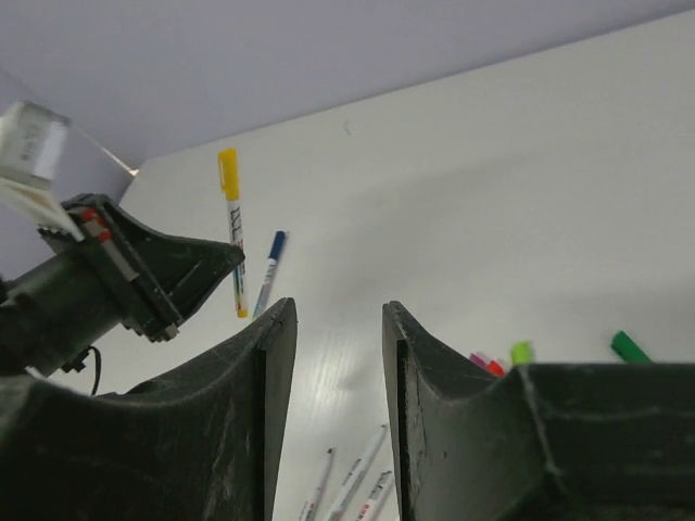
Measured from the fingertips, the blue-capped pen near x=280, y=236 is 40.6 cm away.
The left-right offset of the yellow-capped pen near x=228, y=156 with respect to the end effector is 9.7 cm to the left.
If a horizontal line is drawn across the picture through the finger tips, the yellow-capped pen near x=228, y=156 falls above it.
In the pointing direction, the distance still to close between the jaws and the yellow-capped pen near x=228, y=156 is 19.1 cm.
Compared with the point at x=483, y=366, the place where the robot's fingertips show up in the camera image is higher.
